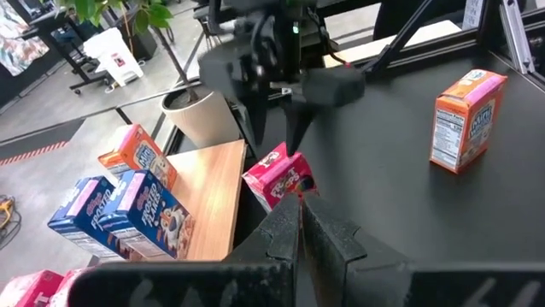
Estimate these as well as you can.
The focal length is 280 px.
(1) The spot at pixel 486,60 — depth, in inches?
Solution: around 21 in
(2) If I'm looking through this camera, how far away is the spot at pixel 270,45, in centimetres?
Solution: around 25 cm
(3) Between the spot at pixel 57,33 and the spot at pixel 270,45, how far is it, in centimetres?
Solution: around 463 cm
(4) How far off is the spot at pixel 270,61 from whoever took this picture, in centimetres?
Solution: around 25 cm
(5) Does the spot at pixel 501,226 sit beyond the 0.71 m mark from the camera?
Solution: no
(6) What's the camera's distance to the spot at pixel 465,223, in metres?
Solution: around 0.34 m
